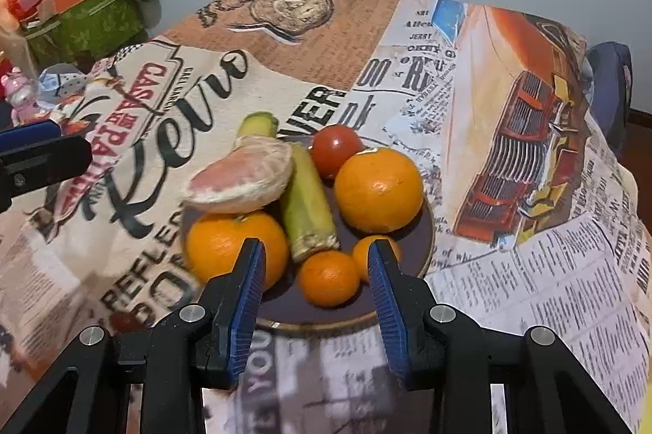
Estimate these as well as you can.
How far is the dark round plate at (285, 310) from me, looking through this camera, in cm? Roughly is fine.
Looks like 20 cm.

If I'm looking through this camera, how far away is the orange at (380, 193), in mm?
Close to 230 mm.

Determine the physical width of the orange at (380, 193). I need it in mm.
Somewhere near 63 mm.

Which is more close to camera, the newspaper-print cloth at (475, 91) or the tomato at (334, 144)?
The tomato is in front.

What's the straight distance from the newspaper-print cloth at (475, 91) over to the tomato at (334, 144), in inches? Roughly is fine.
Roughly 7 in in a straight line.

